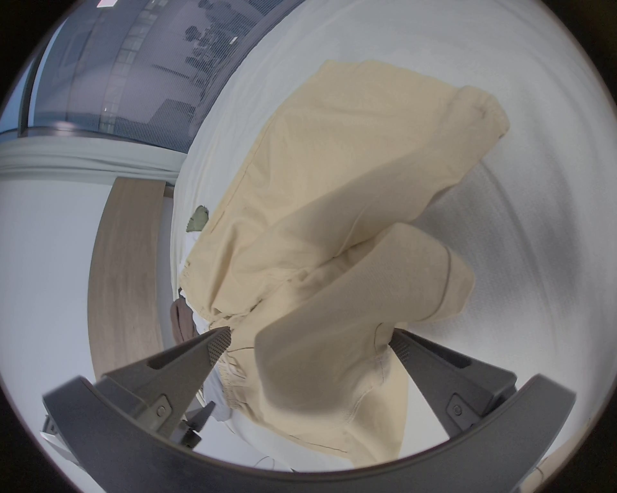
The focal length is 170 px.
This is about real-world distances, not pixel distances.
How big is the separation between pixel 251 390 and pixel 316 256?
0.249 meters

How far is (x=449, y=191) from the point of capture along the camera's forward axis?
84 mm

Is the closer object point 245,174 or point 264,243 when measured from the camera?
point 264,243

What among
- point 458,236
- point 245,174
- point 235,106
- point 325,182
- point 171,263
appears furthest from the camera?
point 171,263

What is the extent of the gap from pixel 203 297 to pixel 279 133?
0.812 ft

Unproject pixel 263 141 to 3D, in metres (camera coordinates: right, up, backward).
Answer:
(-0.066, 0.157, -0.216)

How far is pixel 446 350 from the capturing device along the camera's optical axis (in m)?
0.049

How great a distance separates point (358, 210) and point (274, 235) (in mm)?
66

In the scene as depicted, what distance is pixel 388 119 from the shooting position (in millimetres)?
104

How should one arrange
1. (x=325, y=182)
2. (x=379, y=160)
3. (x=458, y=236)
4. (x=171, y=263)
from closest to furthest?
(x=458, y=236)
(x=379, y=160)
(x=325, y=182)
(x=171, y=263)

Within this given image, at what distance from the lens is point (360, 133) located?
0.119m

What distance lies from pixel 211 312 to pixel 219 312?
14mm

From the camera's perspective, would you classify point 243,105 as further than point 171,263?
No

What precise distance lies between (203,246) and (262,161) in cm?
17.8

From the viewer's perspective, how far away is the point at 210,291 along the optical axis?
0.214 m

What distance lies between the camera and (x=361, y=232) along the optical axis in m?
0.101

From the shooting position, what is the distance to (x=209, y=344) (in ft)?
0.213

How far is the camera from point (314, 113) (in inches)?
5.67

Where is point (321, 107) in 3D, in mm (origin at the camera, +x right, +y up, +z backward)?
(14, 144, -140)

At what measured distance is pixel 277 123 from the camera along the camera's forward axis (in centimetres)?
17.3

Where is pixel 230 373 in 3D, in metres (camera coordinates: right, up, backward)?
(-0.130, -0.212, -0.223)

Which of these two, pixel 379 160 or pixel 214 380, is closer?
pixel 379 160

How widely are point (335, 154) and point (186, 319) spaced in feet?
1.607
